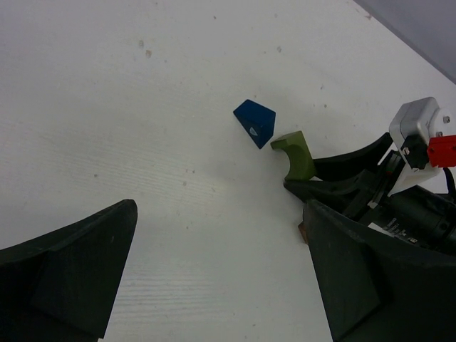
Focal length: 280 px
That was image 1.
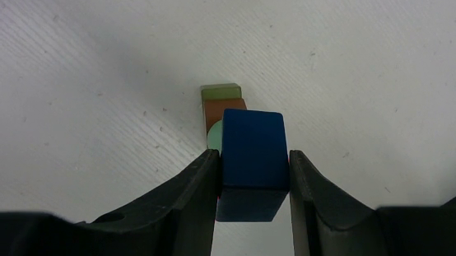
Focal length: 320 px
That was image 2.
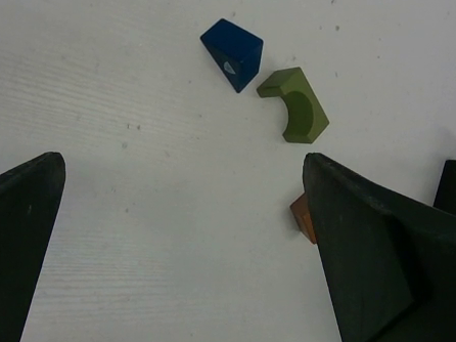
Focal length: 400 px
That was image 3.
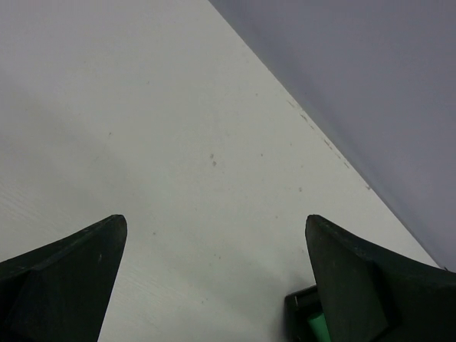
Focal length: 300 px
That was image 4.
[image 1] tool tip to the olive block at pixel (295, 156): 22.8 cm
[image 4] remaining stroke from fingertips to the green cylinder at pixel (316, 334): 3.6 cm
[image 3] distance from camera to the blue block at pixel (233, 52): 30.7 cm
